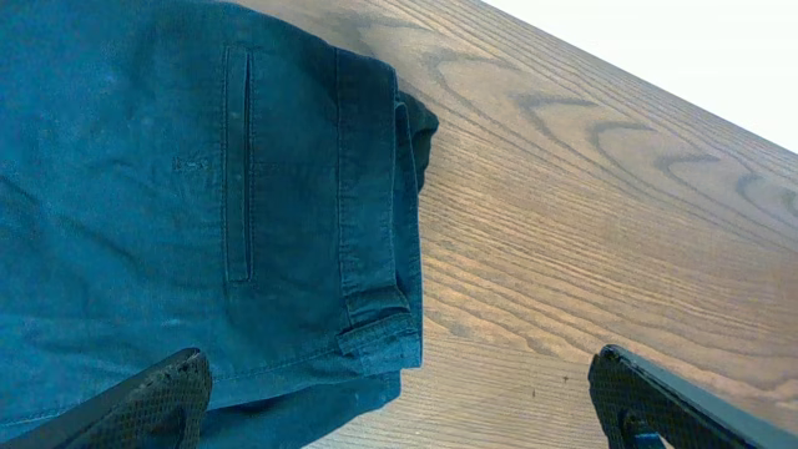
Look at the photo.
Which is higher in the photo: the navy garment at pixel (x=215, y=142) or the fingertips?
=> the navy garment at pixel (x=215, y=142)
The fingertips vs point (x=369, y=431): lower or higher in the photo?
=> higher
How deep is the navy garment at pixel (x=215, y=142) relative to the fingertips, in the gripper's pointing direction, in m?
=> 0.161
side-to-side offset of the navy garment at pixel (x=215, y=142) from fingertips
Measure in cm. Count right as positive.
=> -10.9
